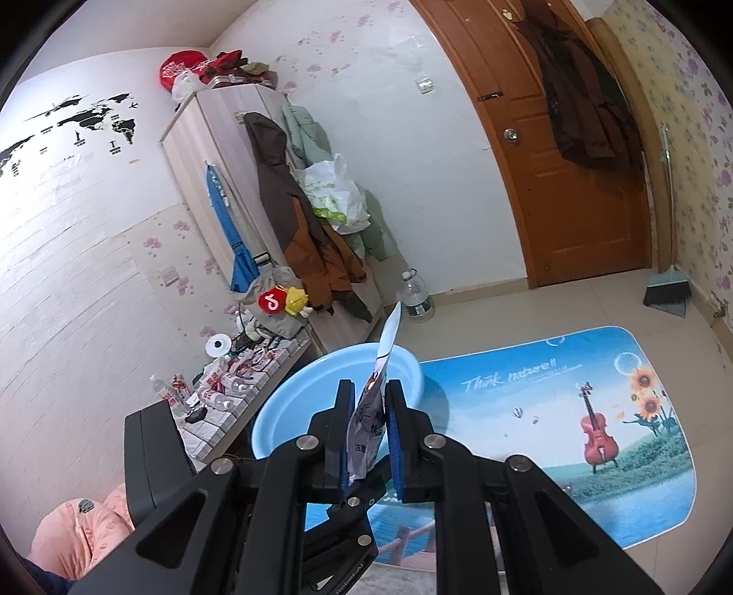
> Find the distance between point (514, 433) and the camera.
0.299 m
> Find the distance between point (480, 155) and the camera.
1.229 m
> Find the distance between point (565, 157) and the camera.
1.006 m
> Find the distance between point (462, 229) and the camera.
1.506 m
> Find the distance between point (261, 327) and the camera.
1.306 m
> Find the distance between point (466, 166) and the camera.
1.296 m
